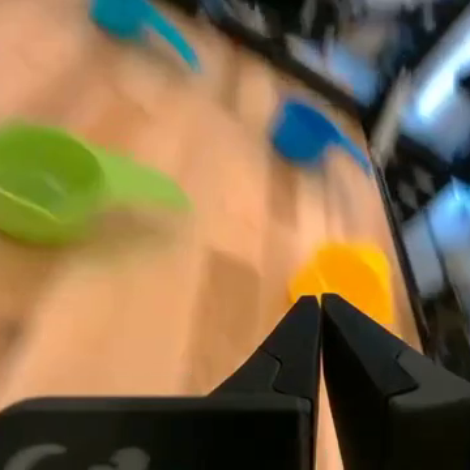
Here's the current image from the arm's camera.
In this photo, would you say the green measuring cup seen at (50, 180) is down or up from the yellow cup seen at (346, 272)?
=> up
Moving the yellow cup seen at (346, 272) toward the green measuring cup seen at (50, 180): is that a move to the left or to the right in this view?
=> left
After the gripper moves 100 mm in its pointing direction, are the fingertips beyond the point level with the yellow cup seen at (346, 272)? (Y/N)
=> N
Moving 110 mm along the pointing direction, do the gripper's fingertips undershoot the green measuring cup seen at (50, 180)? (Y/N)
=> Y
